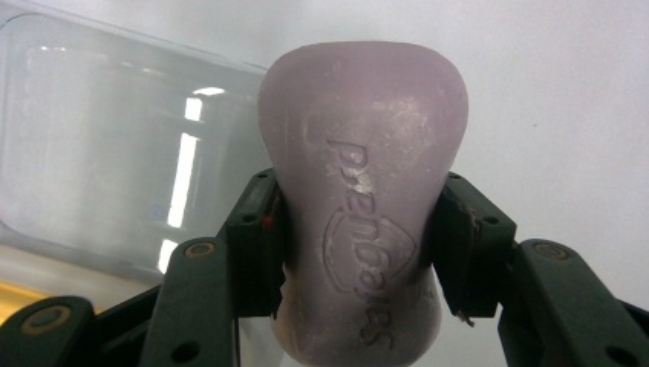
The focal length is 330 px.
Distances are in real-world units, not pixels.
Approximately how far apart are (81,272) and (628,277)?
0.800 feet

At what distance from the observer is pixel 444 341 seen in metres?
0.16

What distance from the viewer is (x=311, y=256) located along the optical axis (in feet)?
0.27

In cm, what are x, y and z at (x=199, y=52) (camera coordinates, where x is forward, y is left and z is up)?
(13.1, 4.9, 5.2)

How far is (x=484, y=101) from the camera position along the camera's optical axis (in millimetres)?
134

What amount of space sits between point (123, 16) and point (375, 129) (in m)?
0.12

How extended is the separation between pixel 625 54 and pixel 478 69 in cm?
5.6

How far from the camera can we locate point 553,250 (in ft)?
0.23

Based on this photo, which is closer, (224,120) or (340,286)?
(340,286)

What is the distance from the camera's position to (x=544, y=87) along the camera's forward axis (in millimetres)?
132

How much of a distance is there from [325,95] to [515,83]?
3.91 inches

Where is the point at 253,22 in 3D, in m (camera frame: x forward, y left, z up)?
(0.128, 0.027, 0.063)

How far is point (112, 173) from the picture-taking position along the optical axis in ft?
0.46

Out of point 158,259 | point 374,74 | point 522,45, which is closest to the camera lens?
point 374,74

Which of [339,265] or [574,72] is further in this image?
[574,72]

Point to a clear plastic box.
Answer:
(115,153)

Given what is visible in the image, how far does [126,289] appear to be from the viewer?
0.15m

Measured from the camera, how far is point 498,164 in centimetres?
13.9
